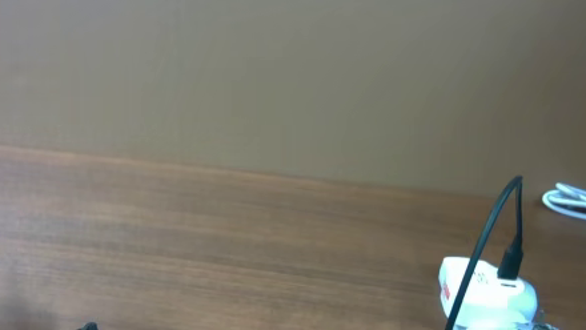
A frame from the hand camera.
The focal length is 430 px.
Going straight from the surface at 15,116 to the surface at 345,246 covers 52.6 cm.
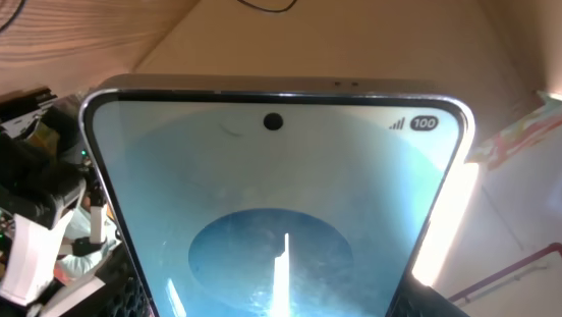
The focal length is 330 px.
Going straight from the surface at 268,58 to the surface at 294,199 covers 83.0 cm.
